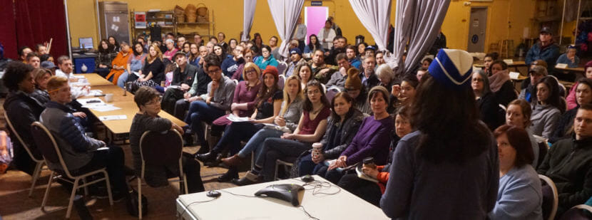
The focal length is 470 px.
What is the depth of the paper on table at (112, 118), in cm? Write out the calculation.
Edge pixels: (98, 118), (127, 116)
Real span ≈ 28.2 cm
Apparent span = √((127 − 98)² + (118 − 116)²) = 29 px
Depth = focal length × real span / apparent span = 470 × 28.2 / 29 = 457.0 cm
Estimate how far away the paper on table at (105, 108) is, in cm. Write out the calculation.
Edge pixels: (89, 107), (121, 108)
Real span ≈ 35.1 cm
Apparent span = √((121 − 89)² + (108 − 107)²) = 32 px
Depth = focal length × real span / apparent span = 470 × 35.1 / 32 = 515.5 cm
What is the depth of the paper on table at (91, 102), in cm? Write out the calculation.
Edge pixels: (79, 102), (104, 101)
Real span ≈ 29.0 cm
Apparent span = √((104 − 79)² + (102 − 101)²) = 25 px
Depth = focal length × real span / apparent span = 470 × 29.0 / 25 = 545.2 cm
